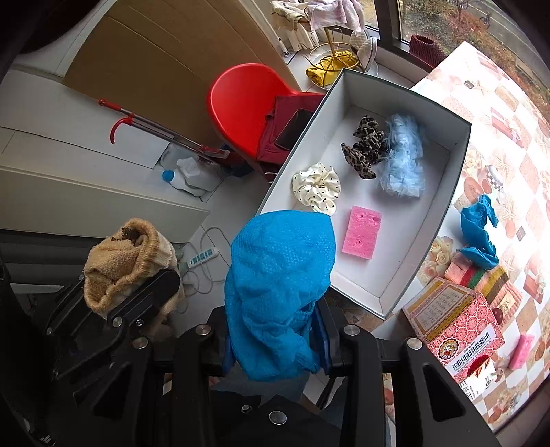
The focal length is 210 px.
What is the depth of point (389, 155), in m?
0.263
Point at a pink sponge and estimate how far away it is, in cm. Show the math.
Pixel: (362, 232)
Edge pixels: (356, 256), (368, 208)
Apparent size = sqrt((368 - 356)^2 + (256 - 208)^2) = 49 px
True size: about 7.1 cm
Depth = focal length * true size / apparent size = 210 * 7.1 / 49 = 30.4 cm
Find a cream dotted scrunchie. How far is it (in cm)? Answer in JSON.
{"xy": [316, 187], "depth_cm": 30.5}
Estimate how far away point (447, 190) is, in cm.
20.5
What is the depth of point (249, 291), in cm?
7.7
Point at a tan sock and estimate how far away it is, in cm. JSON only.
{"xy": [127, 258], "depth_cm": 9.1}
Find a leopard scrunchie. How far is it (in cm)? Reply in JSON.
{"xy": [366, 144], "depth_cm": 25.9}
